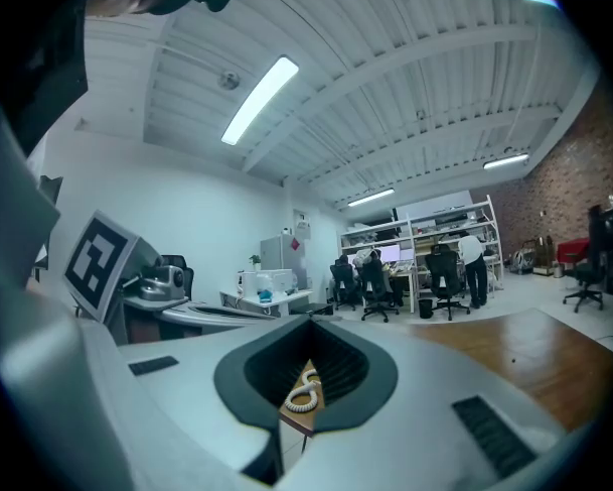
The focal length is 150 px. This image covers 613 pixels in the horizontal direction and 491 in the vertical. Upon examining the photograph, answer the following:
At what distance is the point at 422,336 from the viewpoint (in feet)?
1.46

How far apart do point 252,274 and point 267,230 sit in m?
1.33

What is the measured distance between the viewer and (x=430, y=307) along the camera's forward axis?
1816mm

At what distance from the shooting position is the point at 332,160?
8.436 feet

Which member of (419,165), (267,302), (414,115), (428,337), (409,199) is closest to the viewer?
(428,337)

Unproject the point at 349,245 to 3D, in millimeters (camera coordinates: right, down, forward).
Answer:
(1277, 4, 4355)

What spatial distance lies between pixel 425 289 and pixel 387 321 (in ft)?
5.18

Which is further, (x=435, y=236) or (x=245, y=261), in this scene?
(x=435, y=236)

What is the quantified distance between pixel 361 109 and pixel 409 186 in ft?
8.44

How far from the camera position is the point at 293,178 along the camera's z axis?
3.02 m

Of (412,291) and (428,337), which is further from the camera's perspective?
(412,291)

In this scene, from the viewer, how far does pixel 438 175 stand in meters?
2.69

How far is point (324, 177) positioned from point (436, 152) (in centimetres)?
236.1

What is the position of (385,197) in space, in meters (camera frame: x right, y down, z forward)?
(2.209, -1.351, 3.839)

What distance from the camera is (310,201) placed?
10.839 feet

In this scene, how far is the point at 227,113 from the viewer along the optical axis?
1368 millimetres

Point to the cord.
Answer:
[306, 393]

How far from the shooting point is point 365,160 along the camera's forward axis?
7.913 feet
